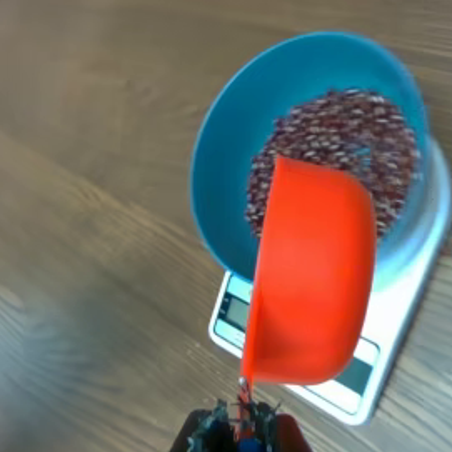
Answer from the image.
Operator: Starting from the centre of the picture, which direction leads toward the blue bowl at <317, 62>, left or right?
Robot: right
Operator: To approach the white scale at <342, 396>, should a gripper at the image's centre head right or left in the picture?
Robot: right
